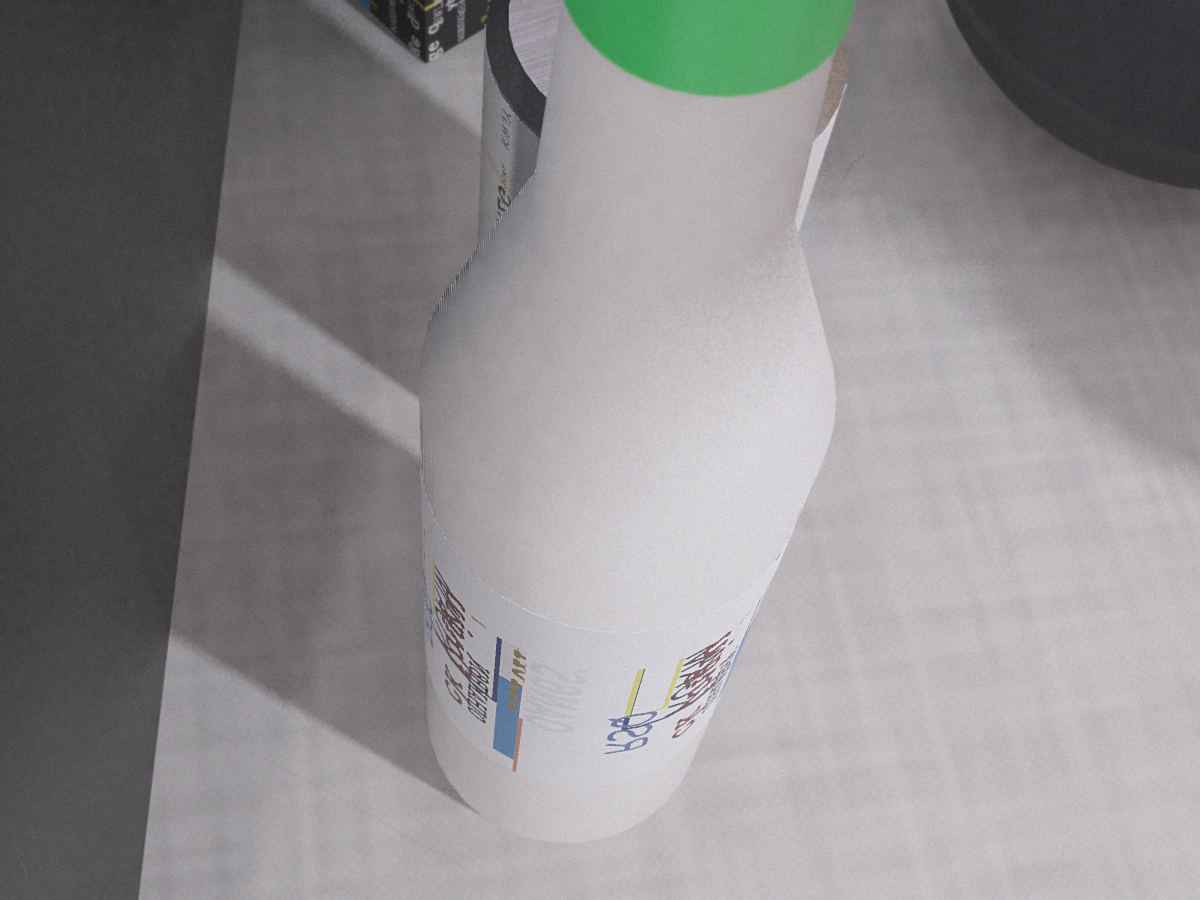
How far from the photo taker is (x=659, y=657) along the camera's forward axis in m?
0.245

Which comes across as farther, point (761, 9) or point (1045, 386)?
point (1045, 386)

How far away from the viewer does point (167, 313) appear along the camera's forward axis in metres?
0.336

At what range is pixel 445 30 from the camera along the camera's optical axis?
428mm

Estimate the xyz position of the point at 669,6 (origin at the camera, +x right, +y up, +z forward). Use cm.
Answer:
(0.6, 4.1, 14.5)

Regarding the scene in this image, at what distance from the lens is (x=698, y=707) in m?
0.283

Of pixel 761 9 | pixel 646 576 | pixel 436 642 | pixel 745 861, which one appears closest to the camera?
pixel 761 9

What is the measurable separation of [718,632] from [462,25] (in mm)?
241

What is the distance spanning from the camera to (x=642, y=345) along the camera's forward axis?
0.189 m

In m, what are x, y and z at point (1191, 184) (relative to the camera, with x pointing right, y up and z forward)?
(0.148, 0.066, 0.399)

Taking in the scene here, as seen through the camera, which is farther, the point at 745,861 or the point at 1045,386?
the point at 1045,386

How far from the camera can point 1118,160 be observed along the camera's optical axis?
39.7 cm

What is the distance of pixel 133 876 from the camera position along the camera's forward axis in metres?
0.314

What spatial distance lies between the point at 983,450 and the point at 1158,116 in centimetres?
12.3

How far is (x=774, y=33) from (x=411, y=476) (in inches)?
9.31

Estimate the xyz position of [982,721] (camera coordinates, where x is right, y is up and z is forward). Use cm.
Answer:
(8.5, -6.1, 35.5)

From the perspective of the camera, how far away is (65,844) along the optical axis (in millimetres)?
258

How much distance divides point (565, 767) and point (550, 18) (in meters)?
0.134

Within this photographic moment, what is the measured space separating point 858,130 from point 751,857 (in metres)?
0.204

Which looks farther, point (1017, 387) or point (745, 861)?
point (1017, 387)

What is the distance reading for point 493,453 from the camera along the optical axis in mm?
210

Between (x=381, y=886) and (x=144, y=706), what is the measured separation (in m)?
0.061

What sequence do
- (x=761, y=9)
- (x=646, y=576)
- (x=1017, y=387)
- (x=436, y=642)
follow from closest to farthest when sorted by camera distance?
(x=761, y=9) < (x=646, y=576) < (x=436, y=642) < (x=1017, y=387)
